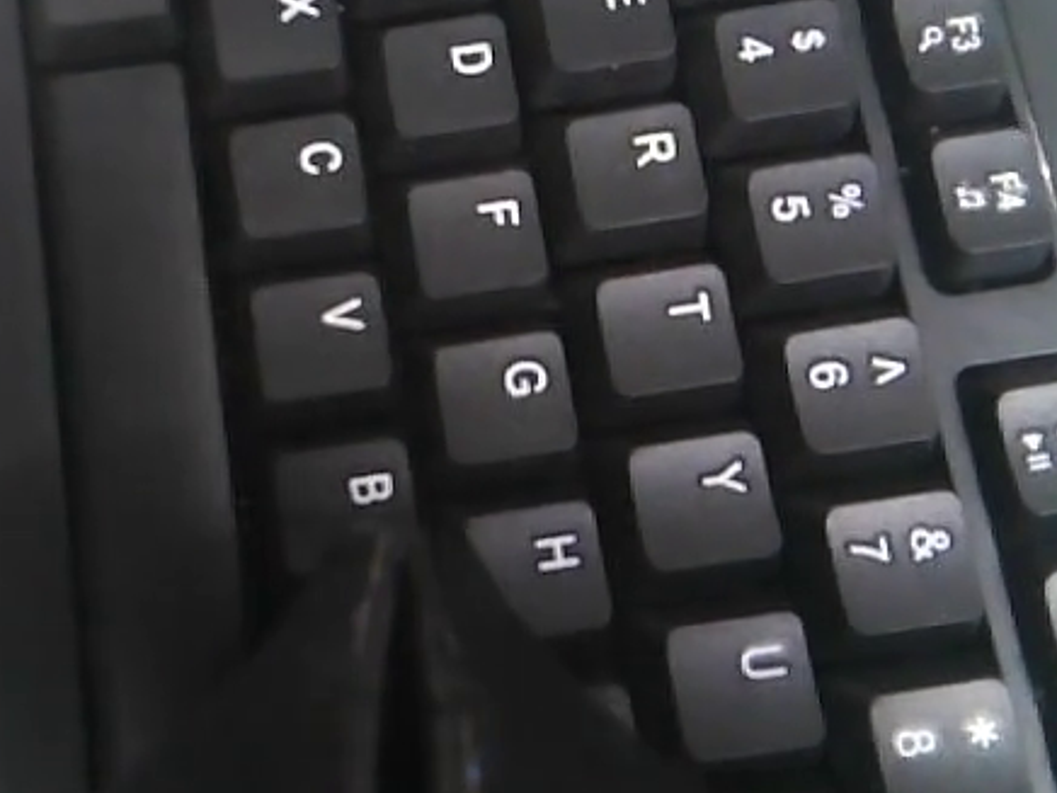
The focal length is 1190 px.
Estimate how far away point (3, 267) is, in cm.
13.6
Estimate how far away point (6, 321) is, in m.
0.13
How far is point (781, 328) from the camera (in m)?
0.13
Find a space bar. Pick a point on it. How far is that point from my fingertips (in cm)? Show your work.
Where the fingertips would meet: at (401, 679), depth: about 12.0 cm
Space bar: at (153, 520), depth: about 12.8 cm
Ahead = object depth - fingertip depth = 12.8 - 12.0 = 0.8 cm
Right of the fingertips: about -2.6 cm
Down from the fingertips: about -1.5 cm
Straight-line distance = sqrt(ahead^2 + right^2 + down^2) = sqrt(0.8^2 + (-2.6)^2 + (-1.5)^2) = 3.1 cm
